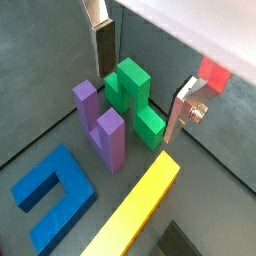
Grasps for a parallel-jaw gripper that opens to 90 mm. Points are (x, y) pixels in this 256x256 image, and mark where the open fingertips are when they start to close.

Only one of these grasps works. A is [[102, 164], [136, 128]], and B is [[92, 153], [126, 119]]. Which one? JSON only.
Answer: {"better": "B", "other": "off_balance"}

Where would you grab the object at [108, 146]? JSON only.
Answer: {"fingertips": [[76, 128], [109, 100]]}

